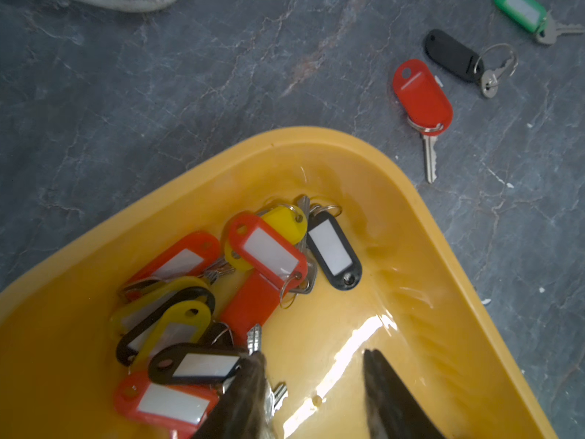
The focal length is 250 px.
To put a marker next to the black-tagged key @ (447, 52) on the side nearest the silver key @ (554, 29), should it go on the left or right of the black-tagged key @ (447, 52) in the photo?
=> right
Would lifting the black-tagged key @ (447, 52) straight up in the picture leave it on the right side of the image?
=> yes
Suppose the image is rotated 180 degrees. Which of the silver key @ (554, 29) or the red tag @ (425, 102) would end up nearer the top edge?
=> the red tag
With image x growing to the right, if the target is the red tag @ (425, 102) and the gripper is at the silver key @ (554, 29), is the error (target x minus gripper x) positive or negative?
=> negative
